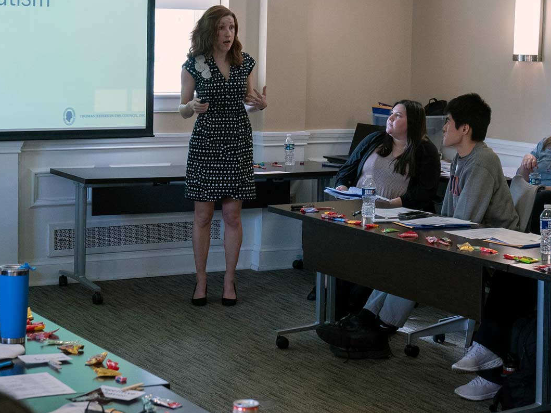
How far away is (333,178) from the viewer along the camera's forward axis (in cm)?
699

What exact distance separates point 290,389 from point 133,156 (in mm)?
2710

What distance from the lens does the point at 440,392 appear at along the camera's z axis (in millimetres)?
4716

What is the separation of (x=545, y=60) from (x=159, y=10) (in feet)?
8.95

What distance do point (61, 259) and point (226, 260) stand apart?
1.28 metres

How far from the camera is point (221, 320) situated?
5.94 metres

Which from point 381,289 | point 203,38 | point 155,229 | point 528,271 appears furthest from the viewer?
point 155,229

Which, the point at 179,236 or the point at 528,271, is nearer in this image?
the point at 528,271

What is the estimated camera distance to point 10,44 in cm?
631

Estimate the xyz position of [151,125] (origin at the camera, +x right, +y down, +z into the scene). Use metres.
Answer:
(-0.86, -0.56, 6.84)

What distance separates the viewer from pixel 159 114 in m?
6.95

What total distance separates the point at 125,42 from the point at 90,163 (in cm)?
86

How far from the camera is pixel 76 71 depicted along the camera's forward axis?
657 cm

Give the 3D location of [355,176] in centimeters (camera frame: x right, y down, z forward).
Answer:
(48, -18, 596)

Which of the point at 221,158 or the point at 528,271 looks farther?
the point at 221,158

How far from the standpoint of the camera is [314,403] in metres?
4.53

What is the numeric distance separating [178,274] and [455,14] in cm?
287

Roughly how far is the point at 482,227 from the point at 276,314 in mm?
1716

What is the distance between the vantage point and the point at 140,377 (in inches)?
95.4

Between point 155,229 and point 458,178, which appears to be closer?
point 458,178

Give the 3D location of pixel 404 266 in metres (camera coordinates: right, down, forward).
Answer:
(0.59, 0.28, 4.60)

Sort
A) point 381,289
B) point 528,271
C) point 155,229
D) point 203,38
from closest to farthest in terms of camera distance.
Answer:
1. point 528,271
2. point 381,289
3. point 203,38
4. point 155,229

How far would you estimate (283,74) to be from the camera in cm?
721
